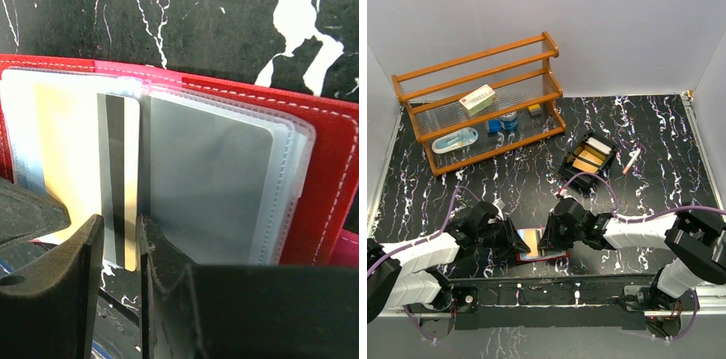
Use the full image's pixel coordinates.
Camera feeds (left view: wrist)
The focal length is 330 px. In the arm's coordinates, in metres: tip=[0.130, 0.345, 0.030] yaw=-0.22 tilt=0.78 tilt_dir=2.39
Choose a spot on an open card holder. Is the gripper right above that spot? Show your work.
Open card holder: at (335, 161)
Spot straight below the gripper: (120, 219)
Gap right in the picture ~ 0.074 m
Gap up in the picture ~ 0.048 m
Picture right, in the arm's axes = (cos(yaw), sin(yaw)) = (cos(-0.22), sin(-0.22)) = (0.976, -0.218)
Picture up, in the arm's axes = (-sin(yaw), cos(yaw)) = (0.218, 0.976)
Move = gap right * picture right + gap up * picture up = 0.074 * (0.976, -0.218) + 0.048 * (0.218, 0.976) = (0.083, 0.031) m
New position = tip + move = (0.130, 0.345) + (0.083, 0.031) = (0.213, 0.376) m
Length of the move = sqrt(0.083**2 + 0.031**2) = 0.089 m
Lined up (within 0.02 m)? 0.089 >= 0.02, so no
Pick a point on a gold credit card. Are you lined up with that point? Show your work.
Gold credit card: at (68, 164)
Spot straight below the gripper: (120, 219)
Gap right in the picture ~ -0.029 m
Gap up in the picture ~ 0.021 m
Picture right, in the arm's axes = (cos(yaw), sin(yaw)) = (cos(-0.22), sin(-0.22)) = (0.976, -0.218)
Picture up, in the arm's axes = (-sin(yaw), cos(yaw)) = (0.218, 0.976)
Move = gap right * picture right + gap up * picture up = -0.029 * (0.976, -0.218) + 0.021 * (0.218, 0.976) = (-0.024, 0.027) m
New position = tip + move = (0.130, 0.345) + (-0.024, 0.027) = (0.106, 0.372) m
Length of the move = sqrt((-0.024)**2 + 0.027**2) = 0.036 m
Lined up (within 0.02 m)? 0.036 >= 0.02, so no
